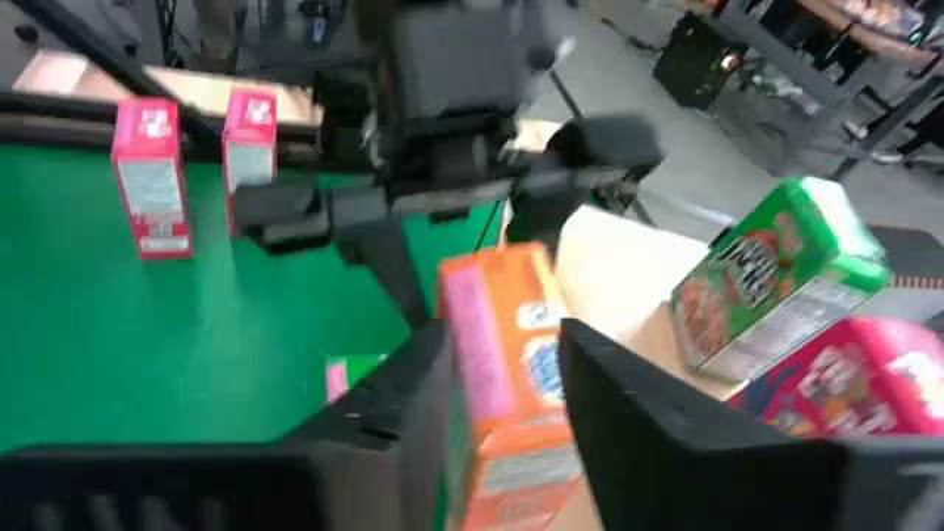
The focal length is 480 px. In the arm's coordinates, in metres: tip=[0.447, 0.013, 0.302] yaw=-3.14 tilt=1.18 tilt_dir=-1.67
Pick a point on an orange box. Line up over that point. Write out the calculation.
Orange box: at (512, 466)
Where the gripper would land: (473, 421)
Gap right in the picture ≈ 0.014 m
Gap up in the picture ≈ -0.007 m
Picture right, in the arm's axes = (cos(yaw), sin(yaw)) = (cos(-3.14), sin(-3.14)) = (-1.000, -0.002)
Picture up, in the arm's axes = (-sin(yaw), cos(yaw)) = (0.002, -1.000)
Move = gap right × picture right + gap up × picture up = 0.014 × (-1.000, -0.002) + (-0.007) × (0.002, -1.000) = (-0.014, 0.007) m
Target = tip + move = (0.447, 0.013) + (-0.014, 0.007) = (0.433, 0.020) m
Length of the move = √((-0.014)² + 0.007²) = 0.016 m
Lined up to begin with (within 0.02 m)? 0.016 < 0.02, so yes
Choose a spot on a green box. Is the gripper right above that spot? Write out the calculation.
Green box: at (794, 267)
Where the gripper would land: (473, 421)
Gap right in the picture ≈ 0.189 m
Gap up in the picture ≈ 0.125 m
Picture right, in the arm's axes = (cos(yaw), sin(yaw)) = (cos(-3.14), sin(-3.14)) = (-1.000, -0.002)
Picture up, in the arm's axes = (-sin(yaw), cos(yaw)) = (0.002, -1.000)
Move = gap right × picture right + gap up × picture up = 0.189 × (-1.000, -0.002) + 0.125 × (0.002, -1.000) = (-0.189, -0.125) m
Target = tip + move = (0.447, 0.013) + (-0.189, -0.125) = (0.258, -0.112) m
Length of the move = √((-0.189)² + (-0.125)²) = 0.227 m
Lined up (within 0.02 m)? 0.227 ≥ 0.02, so no
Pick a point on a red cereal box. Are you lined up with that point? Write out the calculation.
Red cereal box: at (251, 127)
Where the gripper would land: (473, 421)
Gap right in the picture ≈ -0.166 m
Gap up in the picture ≈ 0.303 m
Picture right, in the arm's axes = (cos(yaw), sin(yaw)) = (cos(-3.14), sin(-3.14)) = (-1.000, -0.002)
Picture up, in the arm's axes = (-sin(yaw), cos(yaw)) = (0.002, -1.000)
Move = gap right × picture right + gap up × picture up = -0.166 × (-1.000, -0.002) + 0.303 × (0.002, -1.000) = (0.167, -0.303) m
Target = tip + move = (0.447, 0.013) + (0.167, -0.303) = (0.614, -0.290) m
Length of the move = √(0.167² + (-0.303)²) = 0.346 m
Lined up (within 0.02 m)? 0.346 ≥ 0.02, so no
